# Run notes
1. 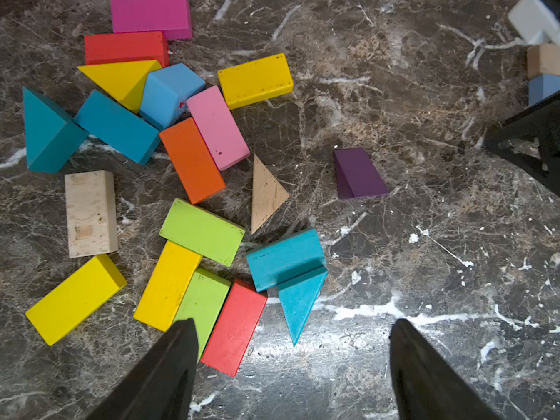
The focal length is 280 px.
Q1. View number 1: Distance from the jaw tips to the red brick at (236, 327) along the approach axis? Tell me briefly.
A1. About 0.082 m.

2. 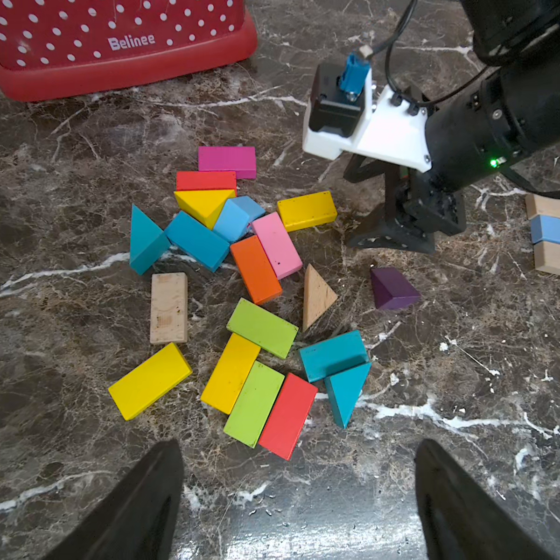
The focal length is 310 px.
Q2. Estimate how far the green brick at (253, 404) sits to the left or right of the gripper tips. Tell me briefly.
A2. Just about 0.035 m left.

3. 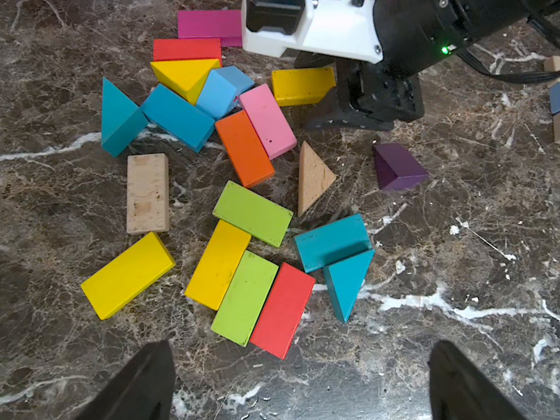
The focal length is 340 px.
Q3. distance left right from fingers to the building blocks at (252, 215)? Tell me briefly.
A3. 0.036 m left to line up with the building blocks at (252, 215).

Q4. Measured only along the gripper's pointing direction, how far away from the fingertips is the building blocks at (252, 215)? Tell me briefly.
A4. 0.170 m from the fingertips.

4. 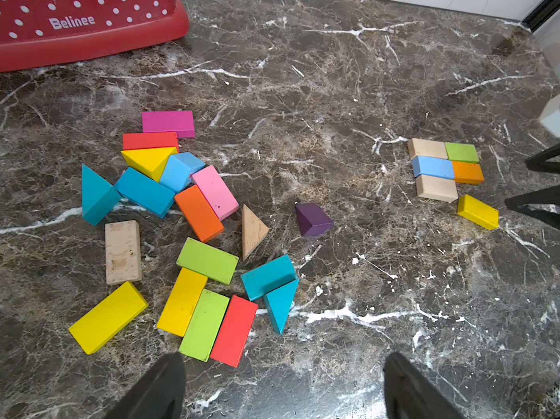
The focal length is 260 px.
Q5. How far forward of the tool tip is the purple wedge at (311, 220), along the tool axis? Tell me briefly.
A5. Approximately 0.213 m.

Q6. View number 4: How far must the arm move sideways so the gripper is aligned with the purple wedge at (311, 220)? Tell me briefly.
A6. I'd say 0.036 m right.

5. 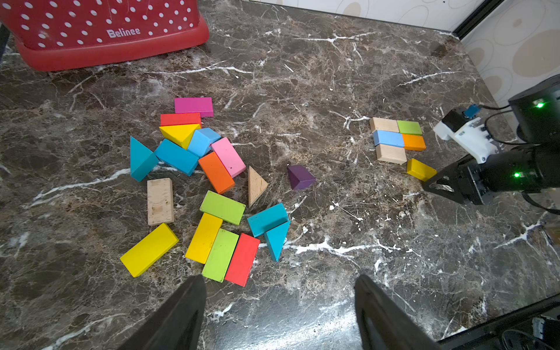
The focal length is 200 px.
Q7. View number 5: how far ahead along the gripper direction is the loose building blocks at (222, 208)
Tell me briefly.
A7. About 0.175 m along the axis.

